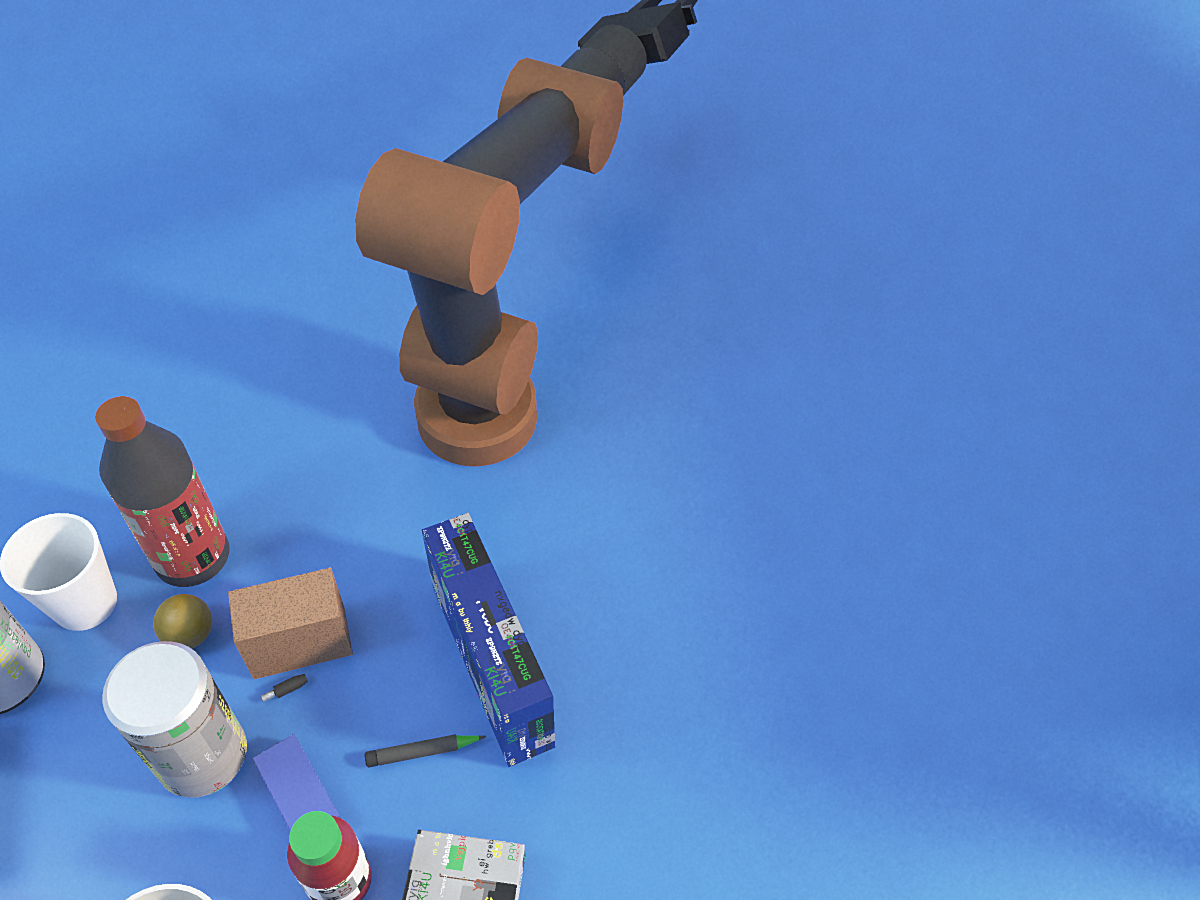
What's the actual width across the bottle located at (160, 495)?
6.0 cm

